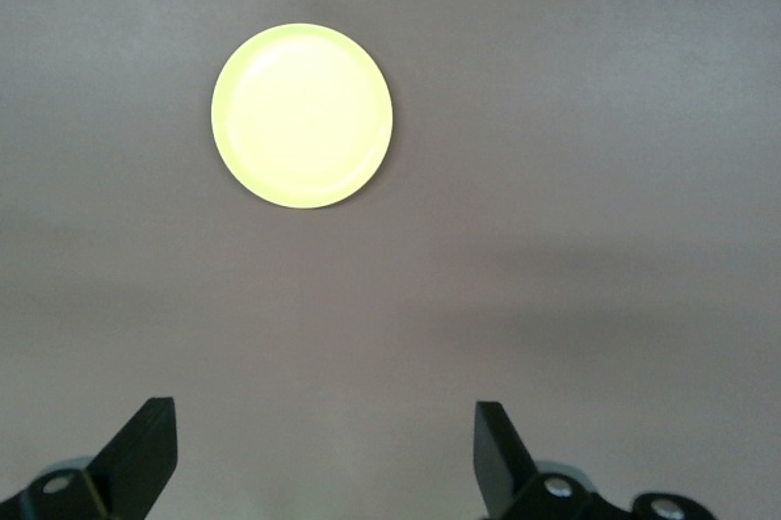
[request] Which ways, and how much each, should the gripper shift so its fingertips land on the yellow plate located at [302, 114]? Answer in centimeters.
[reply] left 5.0 cm, then up 13.5 cm, then forward 38.5 cm
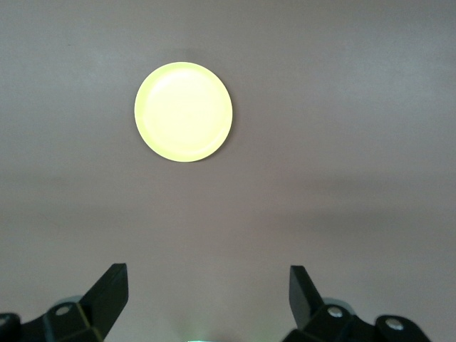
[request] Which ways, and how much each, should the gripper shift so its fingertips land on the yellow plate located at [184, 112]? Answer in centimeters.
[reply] left 7.3 cm, then up 13.0 cm, then forward 38.6 cm
